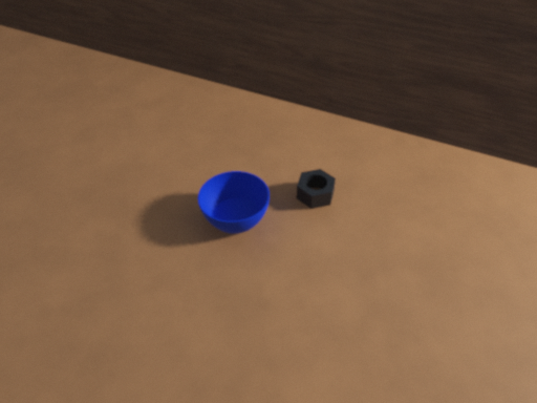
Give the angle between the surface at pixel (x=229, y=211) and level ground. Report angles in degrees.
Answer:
0
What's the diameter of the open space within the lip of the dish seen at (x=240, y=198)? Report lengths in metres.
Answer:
0.072
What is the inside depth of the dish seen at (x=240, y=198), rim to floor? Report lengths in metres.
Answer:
0.029
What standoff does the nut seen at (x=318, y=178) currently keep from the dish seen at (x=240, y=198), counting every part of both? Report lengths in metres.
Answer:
0.035
